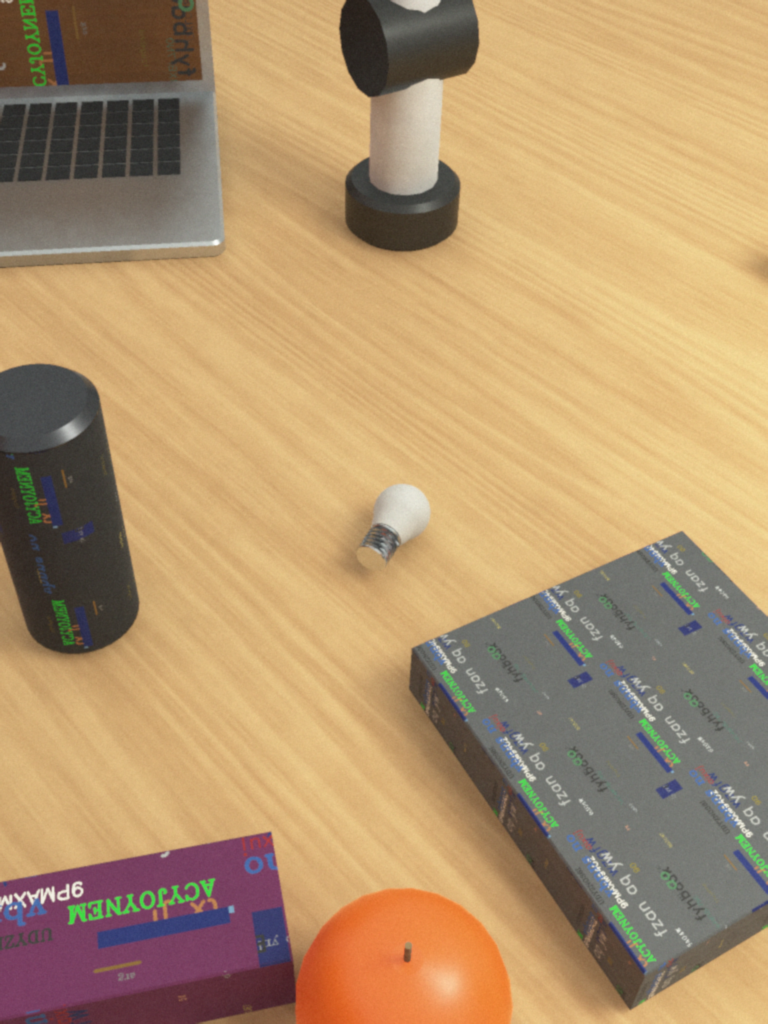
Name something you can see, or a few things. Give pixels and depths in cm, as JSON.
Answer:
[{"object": "can", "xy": [62, 511], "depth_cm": 47.4}, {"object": "box", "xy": [623, 753], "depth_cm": 47.5}]

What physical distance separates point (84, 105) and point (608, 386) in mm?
468

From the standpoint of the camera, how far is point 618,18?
1.044 metres

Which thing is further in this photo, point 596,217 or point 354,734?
point 596,217

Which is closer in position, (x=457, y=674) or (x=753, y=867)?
(x=753, y=867)

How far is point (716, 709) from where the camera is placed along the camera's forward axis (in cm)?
49.1

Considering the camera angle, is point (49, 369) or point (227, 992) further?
point (49, 369)

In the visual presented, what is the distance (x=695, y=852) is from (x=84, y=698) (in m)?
0.269

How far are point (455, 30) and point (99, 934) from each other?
535mm

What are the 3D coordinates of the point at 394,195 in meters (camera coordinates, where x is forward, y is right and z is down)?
(0.762, 0.007, -0.205)

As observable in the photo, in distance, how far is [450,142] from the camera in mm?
883

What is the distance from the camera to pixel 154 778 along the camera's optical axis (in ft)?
1.635

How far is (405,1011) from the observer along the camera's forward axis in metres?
0.368

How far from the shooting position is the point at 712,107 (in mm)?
931

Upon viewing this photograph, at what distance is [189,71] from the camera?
0.894 m

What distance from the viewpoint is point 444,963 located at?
378mm

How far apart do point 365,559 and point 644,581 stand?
0.133m

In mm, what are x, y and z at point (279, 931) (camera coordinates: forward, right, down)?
(414, -37, 148)
